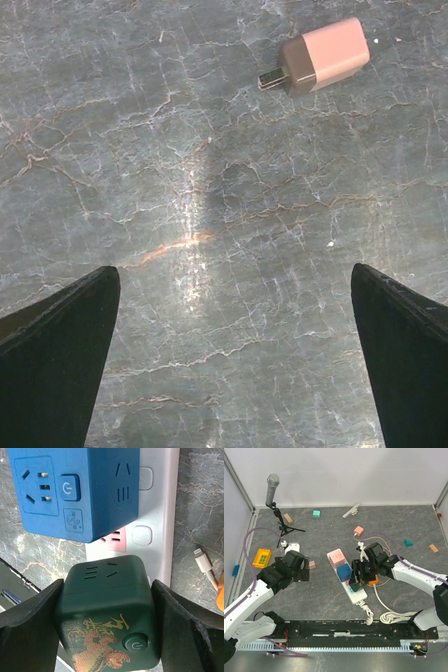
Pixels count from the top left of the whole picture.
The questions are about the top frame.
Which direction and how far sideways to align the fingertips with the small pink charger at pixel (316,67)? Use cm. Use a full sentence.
Lining my fingers up with the small pink charger at pixel (316,67) takes a sideways move of 4 centimeters to the right.
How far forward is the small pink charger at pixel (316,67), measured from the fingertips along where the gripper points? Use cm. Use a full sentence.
Along the tool axis, the small pink charger at pixel (316,67) sits beyond the tool tip by 12 centimeters.
